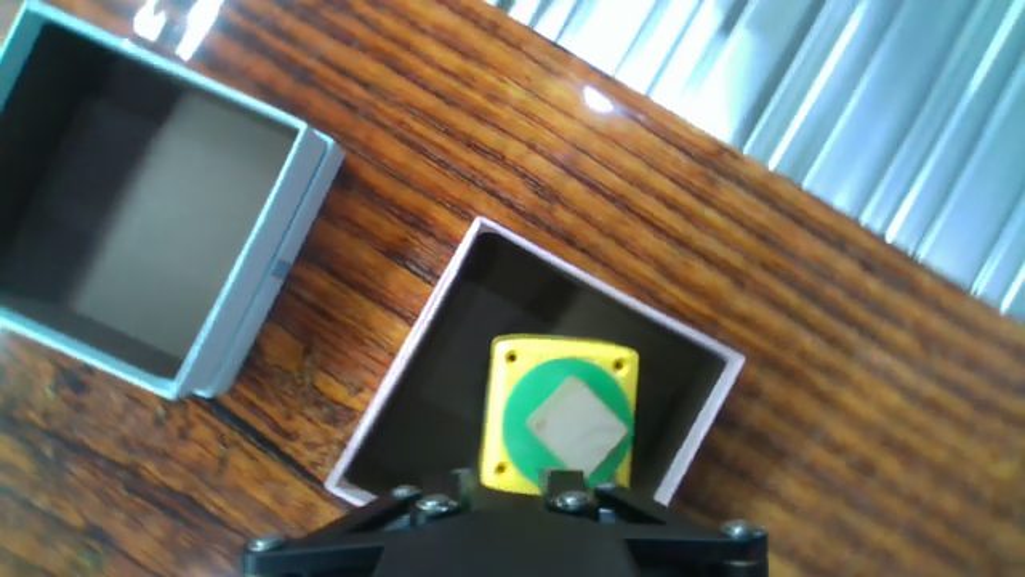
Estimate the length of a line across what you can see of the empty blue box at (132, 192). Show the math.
Physical size ≈ 14.9 cm
Edges: (62, 351), (187, 68)
Apparent size = √((187 - 62)² + (351 - 68)²) = 309 px
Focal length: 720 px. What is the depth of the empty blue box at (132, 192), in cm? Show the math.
Distance = focal length · physical size / apparent size = 720 · 14.9 / 309 = 34.7 cm
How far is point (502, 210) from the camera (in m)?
0.417
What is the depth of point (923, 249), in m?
0.421
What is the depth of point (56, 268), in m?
0.402
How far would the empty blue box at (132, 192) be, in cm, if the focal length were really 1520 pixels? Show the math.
Distance = focal length · physical size / apparent size = 1520 · 14.9 / 309 = 73.3 cm
